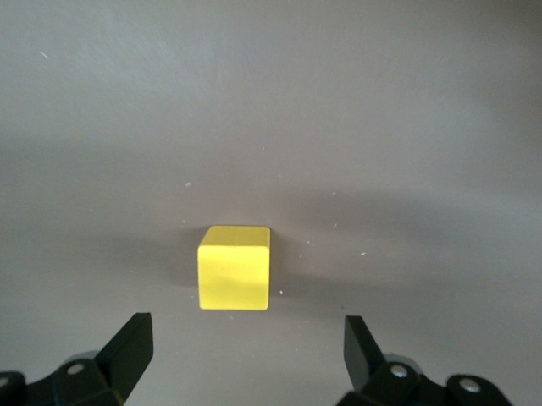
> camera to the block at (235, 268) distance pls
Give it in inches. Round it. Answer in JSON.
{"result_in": 9}
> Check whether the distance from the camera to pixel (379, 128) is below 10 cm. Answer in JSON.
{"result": false}
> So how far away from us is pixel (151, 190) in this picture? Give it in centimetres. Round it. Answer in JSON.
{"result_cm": 27}
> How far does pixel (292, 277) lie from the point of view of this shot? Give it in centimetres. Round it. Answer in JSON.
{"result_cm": 29}
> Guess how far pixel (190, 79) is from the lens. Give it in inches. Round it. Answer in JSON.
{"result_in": 10}
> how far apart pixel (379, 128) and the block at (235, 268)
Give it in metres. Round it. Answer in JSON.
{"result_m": 0.15}
